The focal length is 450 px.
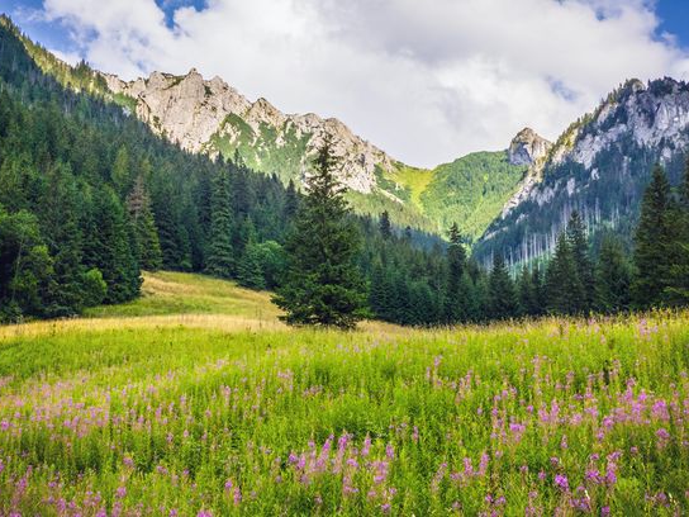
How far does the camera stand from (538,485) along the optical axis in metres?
3.77

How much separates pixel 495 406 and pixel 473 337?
3.43 meters

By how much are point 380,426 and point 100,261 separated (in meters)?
56.4

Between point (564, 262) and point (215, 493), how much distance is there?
67.9m

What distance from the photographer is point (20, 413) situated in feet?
22.8

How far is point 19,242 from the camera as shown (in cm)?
4611

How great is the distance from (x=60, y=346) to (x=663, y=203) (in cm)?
4340

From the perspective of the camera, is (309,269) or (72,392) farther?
(309,269)

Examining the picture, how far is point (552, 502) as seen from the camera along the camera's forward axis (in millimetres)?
3495

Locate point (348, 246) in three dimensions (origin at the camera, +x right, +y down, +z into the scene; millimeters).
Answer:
(206, -608, 23150)

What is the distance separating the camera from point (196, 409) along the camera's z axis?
645 centimetres

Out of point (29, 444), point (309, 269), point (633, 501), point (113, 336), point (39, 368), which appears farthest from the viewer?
point (309, 269)

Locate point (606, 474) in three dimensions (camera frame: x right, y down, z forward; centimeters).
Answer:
(203, 168, 358)

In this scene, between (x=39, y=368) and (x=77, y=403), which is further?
(x=39, y=368)

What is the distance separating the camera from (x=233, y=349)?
13.2m

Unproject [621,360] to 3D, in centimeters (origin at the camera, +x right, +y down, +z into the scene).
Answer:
(382, 141, 635)

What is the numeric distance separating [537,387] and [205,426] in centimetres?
411

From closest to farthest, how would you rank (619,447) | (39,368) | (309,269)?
(619,447) < (39,368) < (309,269)

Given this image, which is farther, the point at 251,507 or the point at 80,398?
the point at 80,398

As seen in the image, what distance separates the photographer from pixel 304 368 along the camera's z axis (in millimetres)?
7550

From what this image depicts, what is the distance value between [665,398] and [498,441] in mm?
2035

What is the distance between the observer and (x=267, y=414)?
5.99m

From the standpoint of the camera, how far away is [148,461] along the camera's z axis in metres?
5.20
